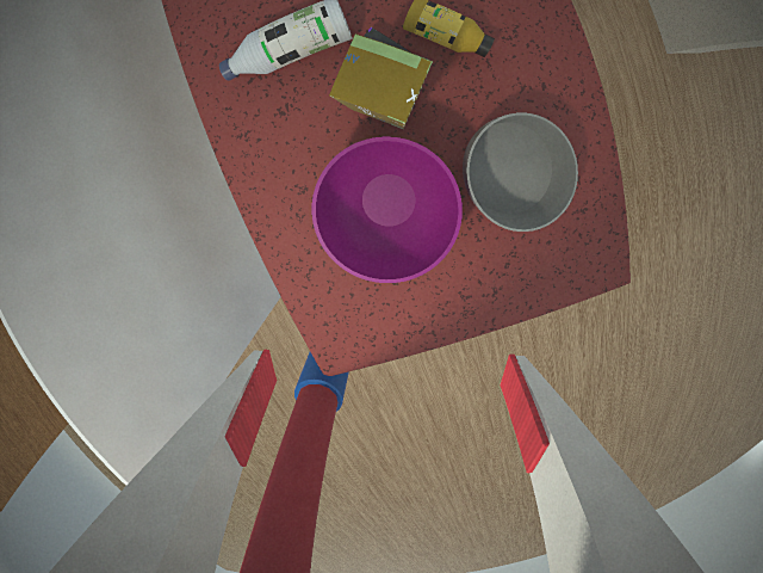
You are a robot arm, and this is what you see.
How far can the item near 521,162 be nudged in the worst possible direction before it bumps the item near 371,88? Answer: ~0.08 metres.
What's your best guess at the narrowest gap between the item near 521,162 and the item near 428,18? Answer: ~0.08 metres.
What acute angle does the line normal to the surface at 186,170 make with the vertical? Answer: ~90°.
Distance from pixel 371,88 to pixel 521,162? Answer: ~0.25 metres.
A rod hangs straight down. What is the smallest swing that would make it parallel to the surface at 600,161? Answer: ~90°.
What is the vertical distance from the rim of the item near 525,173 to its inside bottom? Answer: ~0.06 metres.
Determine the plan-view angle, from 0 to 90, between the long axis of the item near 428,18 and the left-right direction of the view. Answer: ~23°.
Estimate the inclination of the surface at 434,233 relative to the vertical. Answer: ~30°.
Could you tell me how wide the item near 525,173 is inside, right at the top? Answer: ~0.14 metres.
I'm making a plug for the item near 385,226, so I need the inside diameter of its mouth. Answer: ~0.16 metres.
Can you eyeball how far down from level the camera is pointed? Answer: ~65°.
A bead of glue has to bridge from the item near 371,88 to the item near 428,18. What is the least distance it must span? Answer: ~0.06 metres.
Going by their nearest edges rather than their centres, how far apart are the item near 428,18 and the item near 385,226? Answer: ~0.14 metres.
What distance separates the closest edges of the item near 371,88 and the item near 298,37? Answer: ~0.04 metres.
